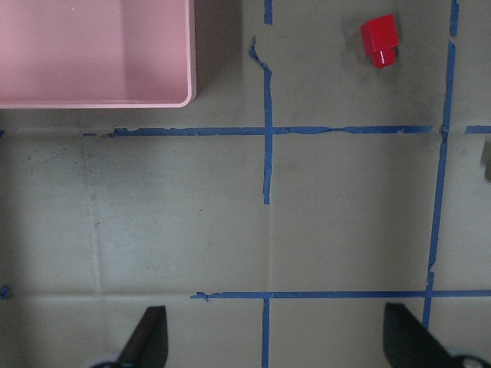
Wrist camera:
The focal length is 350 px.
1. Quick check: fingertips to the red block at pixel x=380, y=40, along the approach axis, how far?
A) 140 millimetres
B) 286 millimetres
B
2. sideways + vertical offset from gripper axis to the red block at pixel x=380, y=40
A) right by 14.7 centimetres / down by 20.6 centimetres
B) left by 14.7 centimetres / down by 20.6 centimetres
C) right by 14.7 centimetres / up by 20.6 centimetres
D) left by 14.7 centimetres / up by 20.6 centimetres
C
